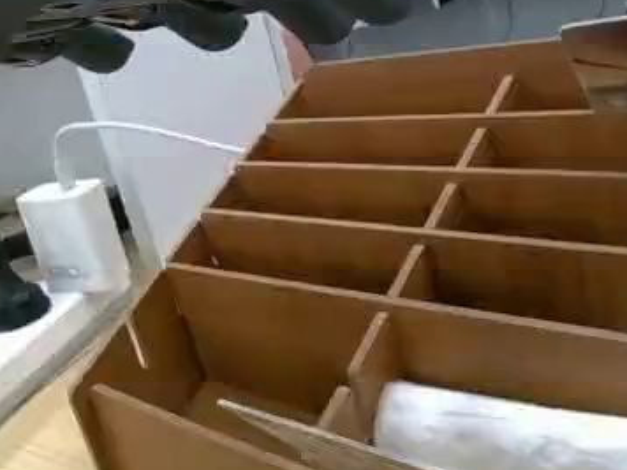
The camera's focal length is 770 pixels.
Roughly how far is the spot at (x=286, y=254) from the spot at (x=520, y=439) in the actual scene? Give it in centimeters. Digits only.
11
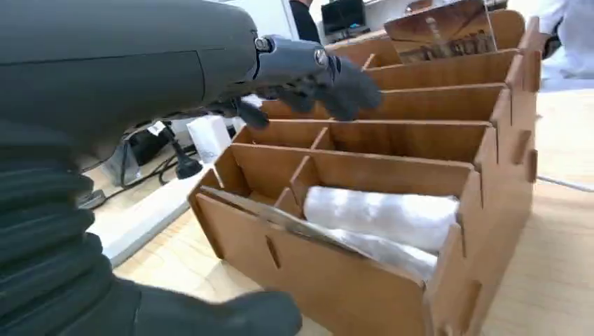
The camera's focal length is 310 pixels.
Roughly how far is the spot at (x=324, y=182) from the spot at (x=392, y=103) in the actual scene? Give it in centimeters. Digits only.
7
